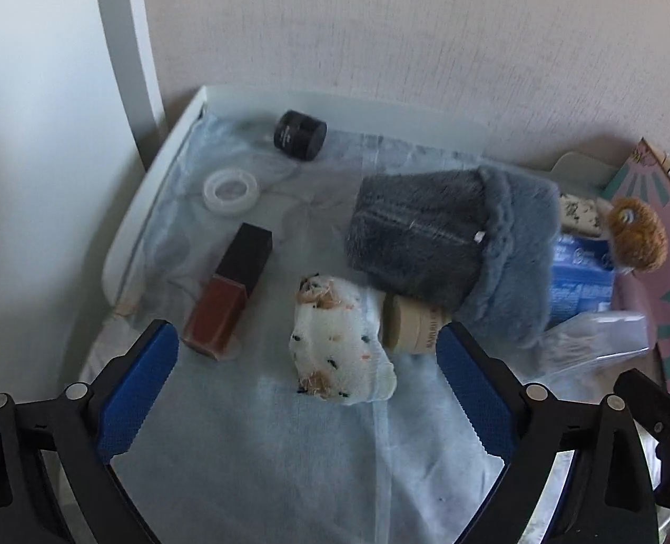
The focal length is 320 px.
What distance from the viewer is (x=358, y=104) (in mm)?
261

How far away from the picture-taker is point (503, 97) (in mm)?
246

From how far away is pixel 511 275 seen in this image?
163 mm

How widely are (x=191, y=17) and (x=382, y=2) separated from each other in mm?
153

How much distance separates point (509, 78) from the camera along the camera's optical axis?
0.228m

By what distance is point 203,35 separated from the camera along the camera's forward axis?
0.196 metres

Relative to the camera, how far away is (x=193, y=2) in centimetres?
17.0

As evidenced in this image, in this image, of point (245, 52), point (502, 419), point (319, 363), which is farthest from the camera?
point (245, 52)

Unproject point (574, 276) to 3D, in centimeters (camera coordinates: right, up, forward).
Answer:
(18.1, -0.8, 19.5)

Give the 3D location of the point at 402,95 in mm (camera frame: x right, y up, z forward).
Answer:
(64, 156, 256)

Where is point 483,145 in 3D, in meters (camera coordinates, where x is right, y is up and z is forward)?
(0.151, 0.123, 0.283)

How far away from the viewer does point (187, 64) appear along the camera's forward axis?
0.712 ft

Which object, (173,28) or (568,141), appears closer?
(173,28)

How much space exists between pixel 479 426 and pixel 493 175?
0.464 ft

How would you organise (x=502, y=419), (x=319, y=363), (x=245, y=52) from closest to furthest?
(x=502, y=419) → (x=319, y=363) → (x=245, y=52)

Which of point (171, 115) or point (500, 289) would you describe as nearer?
point (500, 289)

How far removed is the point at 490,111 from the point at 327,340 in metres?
0.265

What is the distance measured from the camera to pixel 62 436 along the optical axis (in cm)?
4.7

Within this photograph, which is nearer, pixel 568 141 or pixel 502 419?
pixel 502 419

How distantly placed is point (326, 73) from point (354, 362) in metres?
0.225

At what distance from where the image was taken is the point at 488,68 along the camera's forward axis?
0.747ft

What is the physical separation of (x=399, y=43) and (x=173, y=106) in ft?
0.702
